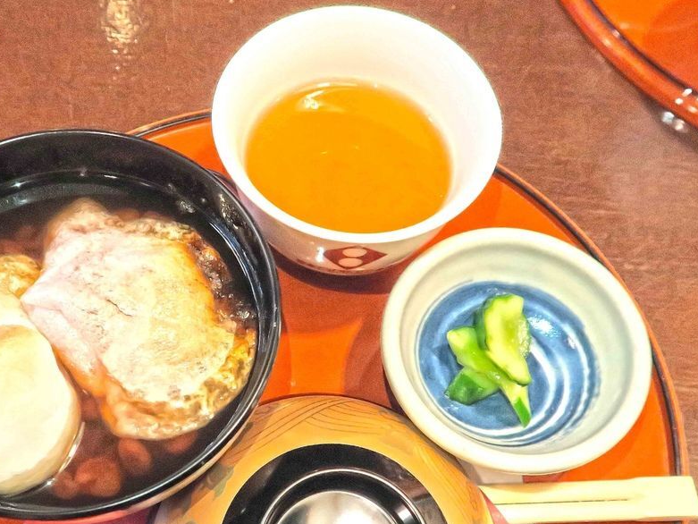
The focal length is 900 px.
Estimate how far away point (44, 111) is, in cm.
35.2
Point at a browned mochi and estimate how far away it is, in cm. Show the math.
Pixel: (141, 318)
Endpoints: (61, 212), (213, 416)
Apparent span = √((213 - 61)² + (416 - 212)²) = 254 px
Real span ≈ 7.6 cm
Depth = focal length × real span / apparent span = 900 × 7.6 / 254 = 26.9 cm
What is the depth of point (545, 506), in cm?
28.6
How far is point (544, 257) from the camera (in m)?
0.296
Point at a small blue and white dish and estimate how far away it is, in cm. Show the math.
Pixel: (559, 358)
Endpoints: (391, 292), (643, 406)
Apparent span = √((643 - 391)² + (406 - 292)²) = 277 px
Real span ≈ 8.9 cm
Depth = focal length × real span / apparent span = 900 × 8.9 / 277 = 28.9 cm
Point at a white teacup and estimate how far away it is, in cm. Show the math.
Pixel: (371, 63)
Endpoints: (214, 98), (500, 137)
Apparent span = √((500 - 214)² + (137 - 98)²) = 289 px
Real span ≈ 9.3 cm
Depth = focal length × real span / apparent span = 900 × 9.3 / 289 = 29.0 cm
